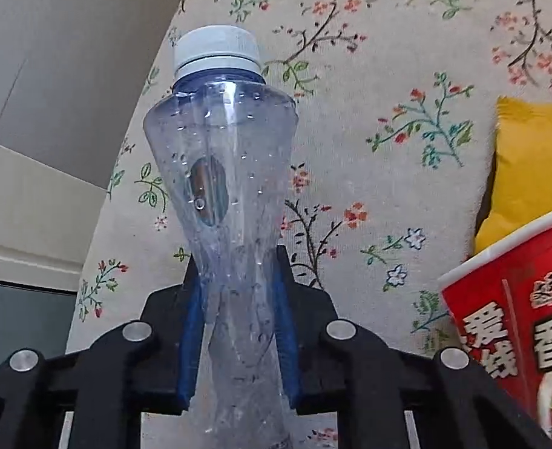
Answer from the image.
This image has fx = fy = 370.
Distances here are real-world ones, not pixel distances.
What's the spatial distance between the spot at (329, 166) and the spot at (195, 42)? No need to be exact.
About 4 in.
How much distance separates the camera from the spot at (412, 90)? No need to be exact.
That's 6 in.
Hey, which is nearer the camera, the spot at (410, 129) or the spot at (36, 89)?
The nearer one is the spot at (410, 129).
Tell me how far into the scene the spot at (491, 227) sits, measured from the camera. No need to be exact.
5 in or so.
In this picture, how far from the camera is the spot at (195, 42)? No need to be exact.
Around 4 in.
Judge whether the spot at (329, 166) lies more than 3 in away from the camera.
yep
At what distance from the camera does the spot at (356, 123) appear? No need to be exact.
Roughly 7 in from the viewpoint.
